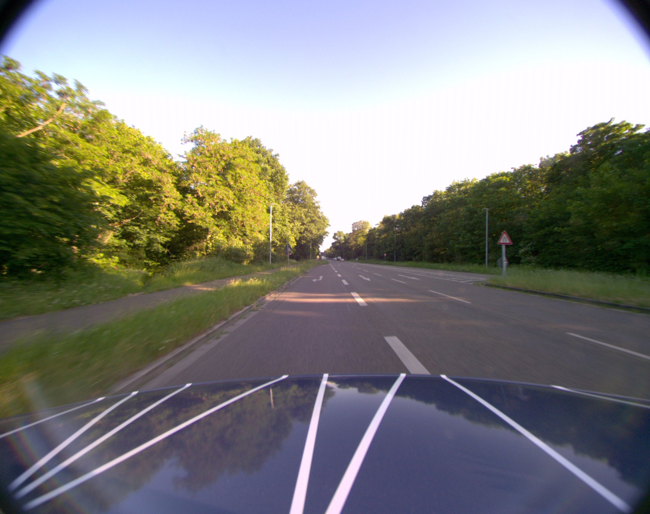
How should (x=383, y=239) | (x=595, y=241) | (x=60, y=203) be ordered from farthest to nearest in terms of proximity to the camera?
(x=383, y=239) → (x=595, y=241) → (x=60, y=203)

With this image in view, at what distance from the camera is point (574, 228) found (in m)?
21.4

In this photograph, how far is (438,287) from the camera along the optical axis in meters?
12.4

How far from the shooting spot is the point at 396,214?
2895 inches

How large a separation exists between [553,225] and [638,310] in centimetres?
2483

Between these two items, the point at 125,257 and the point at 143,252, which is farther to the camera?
the point at 143,252

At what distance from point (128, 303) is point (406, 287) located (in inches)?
475

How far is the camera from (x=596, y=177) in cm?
1950

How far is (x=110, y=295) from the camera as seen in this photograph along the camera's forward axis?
812cm

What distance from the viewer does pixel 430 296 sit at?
9.69 metres

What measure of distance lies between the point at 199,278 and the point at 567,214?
115 feet

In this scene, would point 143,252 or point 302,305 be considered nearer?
point 302,305

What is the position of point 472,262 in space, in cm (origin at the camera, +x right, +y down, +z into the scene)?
(2260, 40, 3531)

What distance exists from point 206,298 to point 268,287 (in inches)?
141

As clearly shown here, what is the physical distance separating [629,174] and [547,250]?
9.88 meters

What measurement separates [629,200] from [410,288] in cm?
1987

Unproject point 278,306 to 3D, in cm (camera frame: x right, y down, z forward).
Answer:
(-170, 168, 824)

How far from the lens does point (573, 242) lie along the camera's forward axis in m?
21.5

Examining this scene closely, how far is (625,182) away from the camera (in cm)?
2150

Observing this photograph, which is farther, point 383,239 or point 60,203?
point 383,239

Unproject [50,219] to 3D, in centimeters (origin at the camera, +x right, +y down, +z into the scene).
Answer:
(-761, -110, 630)

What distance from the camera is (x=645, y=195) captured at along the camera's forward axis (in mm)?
17759

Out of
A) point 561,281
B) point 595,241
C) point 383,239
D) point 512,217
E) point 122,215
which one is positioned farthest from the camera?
point 383,239
